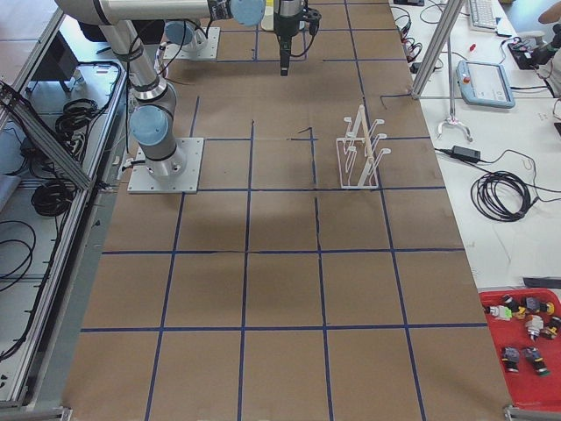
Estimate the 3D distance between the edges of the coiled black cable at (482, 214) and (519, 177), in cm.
23.4
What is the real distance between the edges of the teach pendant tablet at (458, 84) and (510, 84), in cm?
23.9
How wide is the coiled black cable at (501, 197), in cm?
19.7
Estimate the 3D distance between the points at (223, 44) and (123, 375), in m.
1.462
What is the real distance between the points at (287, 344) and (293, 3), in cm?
92.3
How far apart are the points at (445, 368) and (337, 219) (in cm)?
52.6
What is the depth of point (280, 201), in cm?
115.7
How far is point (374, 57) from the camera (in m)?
1.541
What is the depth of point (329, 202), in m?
1.151
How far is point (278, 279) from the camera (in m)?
1.016
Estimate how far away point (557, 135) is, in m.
1.392
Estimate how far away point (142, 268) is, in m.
1.035
